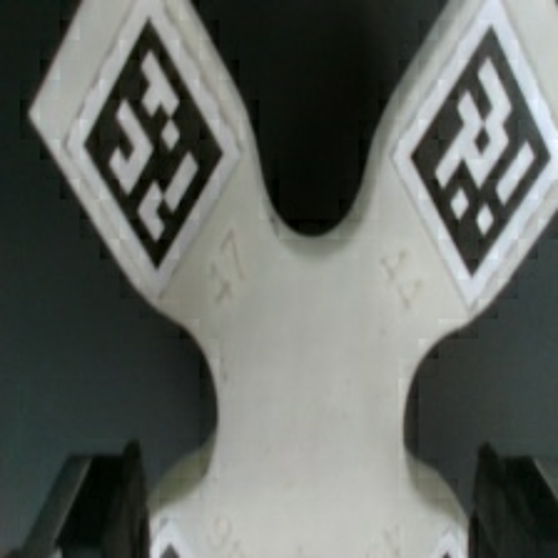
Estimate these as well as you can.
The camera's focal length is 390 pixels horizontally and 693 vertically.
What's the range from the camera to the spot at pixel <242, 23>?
11.1 cm, roughly.
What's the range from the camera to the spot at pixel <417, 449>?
13.0 cm, roughly.
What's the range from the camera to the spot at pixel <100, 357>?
12.7 cm, roughly.
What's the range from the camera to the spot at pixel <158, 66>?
7.6 cm, roughly.
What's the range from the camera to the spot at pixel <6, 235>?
12.2 cm, roughly.
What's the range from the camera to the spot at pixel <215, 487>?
8.8 cm, roughly.
